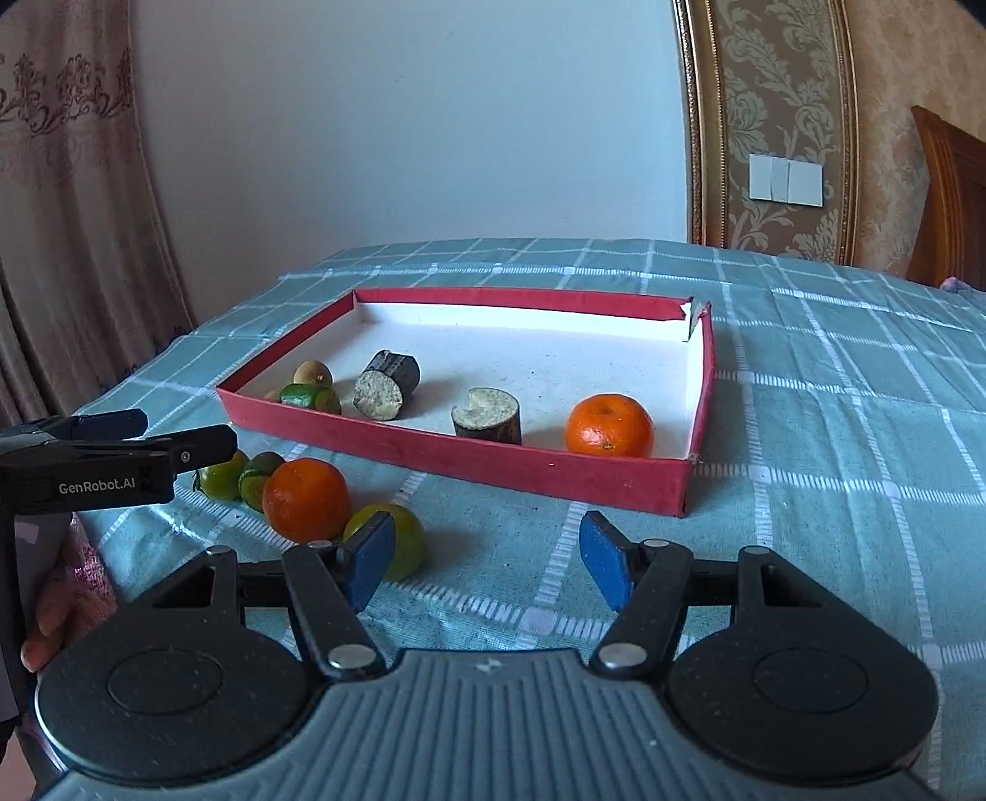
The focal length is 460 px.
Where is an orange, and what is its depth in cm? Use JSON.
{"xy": [604, 424], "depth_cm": 21.7}
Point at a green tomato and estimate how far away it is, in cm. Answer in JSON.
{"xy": [408, 552], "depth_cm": 18.5}
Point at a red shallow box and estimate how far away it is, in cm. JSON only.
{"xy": [556, 349], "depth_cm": 35.1}
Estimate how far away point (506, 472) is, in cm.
22.2
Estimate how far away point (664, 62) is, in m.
0.64
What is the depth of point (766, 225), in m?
0.74
